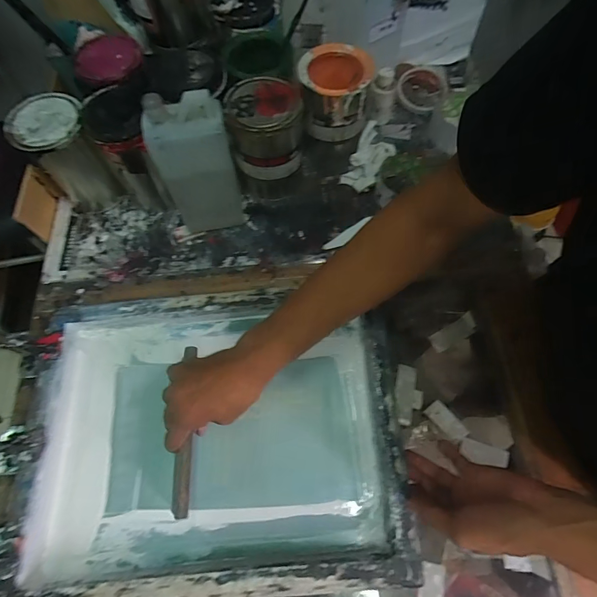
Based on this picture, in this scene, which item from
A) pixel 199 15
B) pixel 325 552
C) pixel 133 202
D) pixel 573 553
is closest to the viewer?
pixel 573 553

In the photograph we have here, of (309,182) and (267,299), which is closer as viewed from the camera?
(267,299)

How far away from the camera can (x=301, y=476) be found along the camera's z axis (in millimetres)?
461

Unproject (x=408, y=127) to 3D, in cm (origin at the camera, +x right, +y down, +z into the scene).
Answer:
(19.9, -31.0, 67.0)

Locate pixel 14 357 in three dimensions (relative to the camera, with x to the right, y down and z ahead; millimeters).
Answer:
(-1031, 215, 1344)

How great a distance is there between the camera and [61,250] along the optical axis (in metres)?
0.605

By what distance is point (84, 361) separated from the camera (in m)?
0.505

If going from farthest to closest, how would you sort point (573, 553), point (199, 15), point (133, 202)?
1. point (133, 202)
2. point (199, 15)
3. point (573, 553)

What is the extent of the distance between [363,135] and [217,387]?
46.4cm

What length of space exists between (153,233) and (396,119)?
18.81 inches

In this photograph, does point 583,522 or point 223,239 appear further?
point 223,239

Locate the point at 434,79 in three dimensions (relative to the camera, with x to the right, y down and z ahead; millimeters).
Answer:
(256, -414, 698)

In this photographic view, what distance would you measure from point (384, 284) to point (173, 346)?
1.062 ft

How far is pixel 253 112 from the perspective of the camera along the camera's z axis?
504mm

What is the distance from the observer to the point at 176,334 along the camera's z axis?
0.537m

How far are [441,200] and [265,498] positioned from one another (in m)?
0.389

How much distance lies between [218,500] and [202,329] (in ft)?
0.731

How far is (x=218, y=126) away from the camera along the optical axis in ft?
1.433

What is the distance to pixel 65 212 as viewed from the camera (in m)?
0.628

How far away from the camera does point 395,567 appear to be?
0.386 meters

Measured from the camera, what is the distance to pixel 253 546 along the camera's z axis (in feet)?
1.406

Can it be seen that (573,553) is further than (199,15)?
No

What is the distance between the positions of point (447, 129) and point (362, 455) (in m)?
0.572
